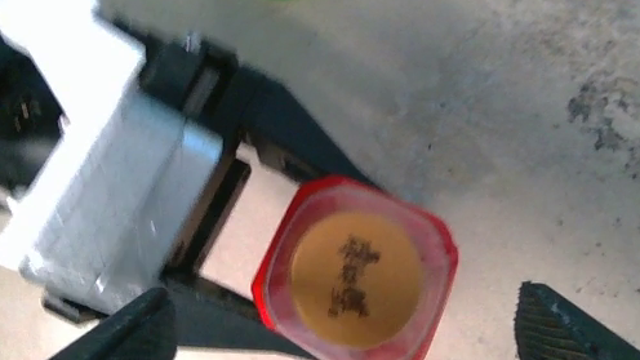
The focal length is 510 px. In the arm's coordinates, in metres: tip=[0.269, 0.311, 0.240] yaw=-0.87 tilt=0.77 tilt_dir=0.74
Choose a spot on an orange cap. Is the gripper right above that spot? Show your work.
Orange cap: at (355, 279)
Spot straight below the gripper: (348, 310)
Offset right in the picture ≈ 0.002 m
Offset up in the picture ≈ 0.006 m
Picture right, in the arm's axes = (cos(yaw), sin(yaw)) = (cos(-0.87), sin(-0.87)) = (0.645, -0.764)
Picture up, in the arm's axes = (-sin(yaw), cos(yaw)) = (0.764, 0.645)
Move = offset right × picture right + offset up × picture up = 0.002 × (0.645, -0.764) + 0.006 × (0.764, 0.645) = (0.006, 0.002) m
New position = tip + move = (0.269, 0.311) + (0.006, 0.002) = (0.275, 0.313) m
Length of the move = √(0.006² + 0.002²) = 0.006 m
Lined up (within 0.02 m)? 0.006 < 0.02, so yes
